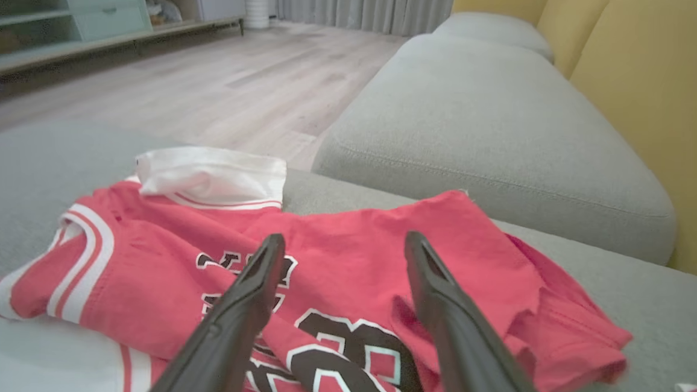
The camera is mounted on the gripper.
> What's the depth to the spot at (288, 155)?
109.4 cm from the camera.
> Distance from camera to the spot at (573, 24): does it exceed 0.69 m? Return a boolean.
True
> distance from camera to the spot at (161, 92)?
I'd estimate 151.1 cm.
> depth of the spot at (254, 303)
Estimated at 7.6 cm.
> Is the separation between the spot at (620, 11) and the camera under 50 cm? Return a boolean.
False
